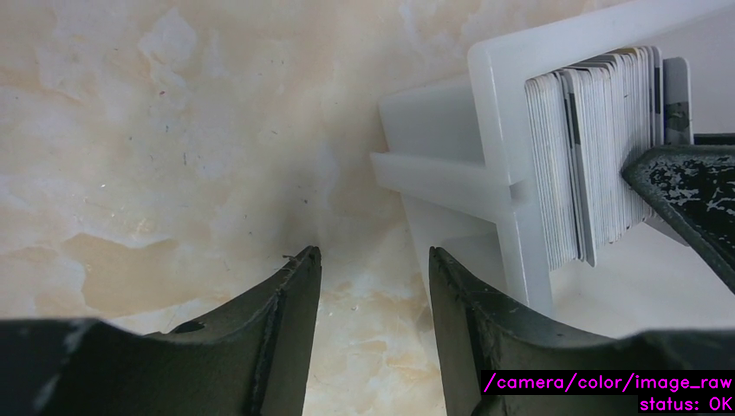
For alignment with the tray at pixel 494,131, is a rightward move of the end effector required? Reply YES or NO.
YES.

